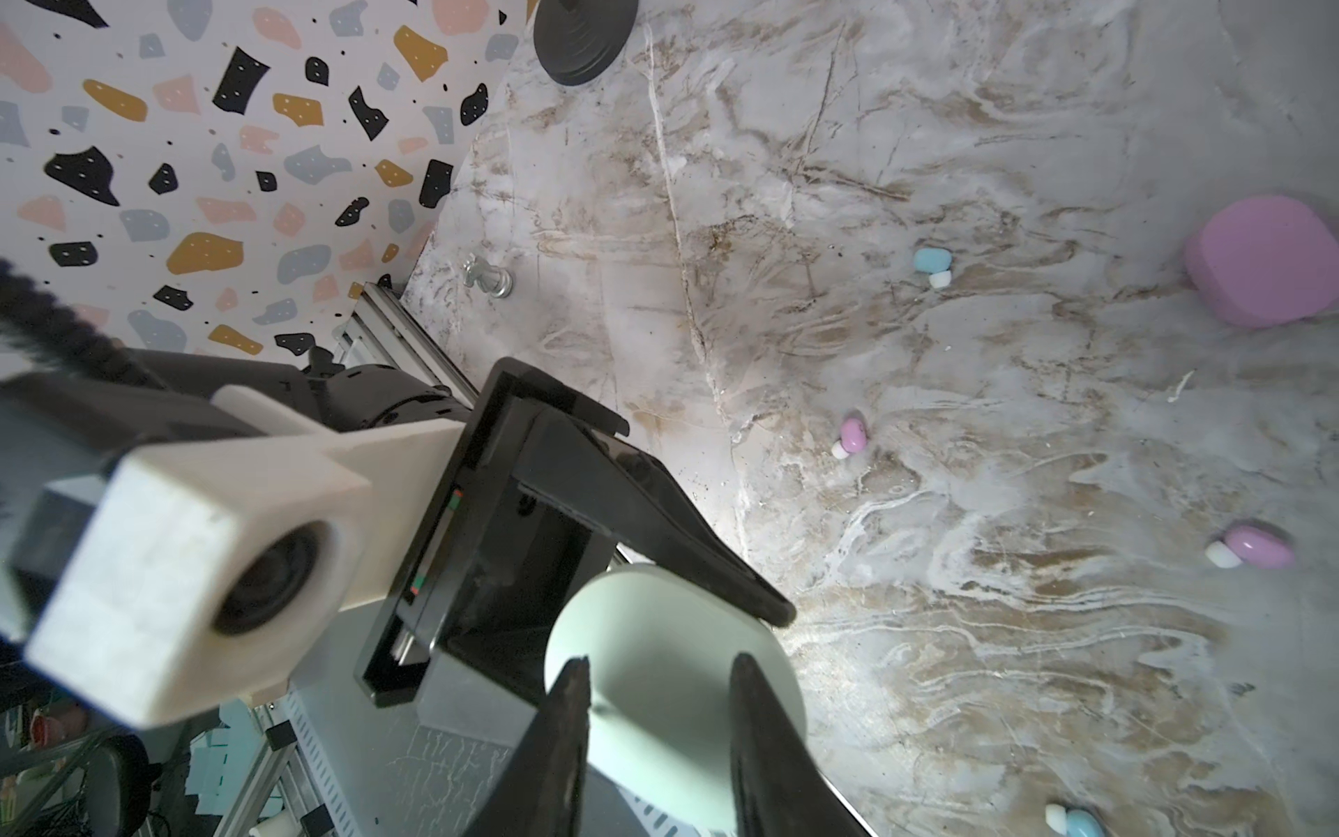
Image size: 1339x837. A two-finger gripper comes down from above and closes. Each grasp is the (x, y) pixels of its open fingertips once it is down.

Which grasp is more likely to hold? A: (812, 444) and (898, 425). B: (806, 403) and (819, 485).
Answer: A

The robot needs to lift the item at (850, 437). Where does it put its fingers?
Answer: [[826, 437], [884, 432]]

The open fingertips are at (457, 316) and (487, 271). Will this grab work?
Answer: No

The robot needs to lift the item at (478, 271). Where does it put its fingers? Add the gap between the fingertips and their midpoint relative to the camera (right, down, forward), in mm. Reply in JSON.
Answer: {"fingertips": [[490, 302], [498, 255]], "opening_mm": 45, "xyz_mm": [-167, -127, 470]}

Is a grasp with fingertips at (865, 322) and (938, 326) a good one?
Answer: No

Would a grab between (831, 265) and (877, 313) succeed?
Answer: No

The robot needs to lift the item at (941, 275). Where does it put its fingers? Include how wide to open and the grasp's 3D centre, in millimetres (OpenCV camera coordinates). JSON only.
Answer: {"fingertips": [[895, 270], [970, 273]], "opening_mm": 44, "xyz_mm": [179, -88, 308]}

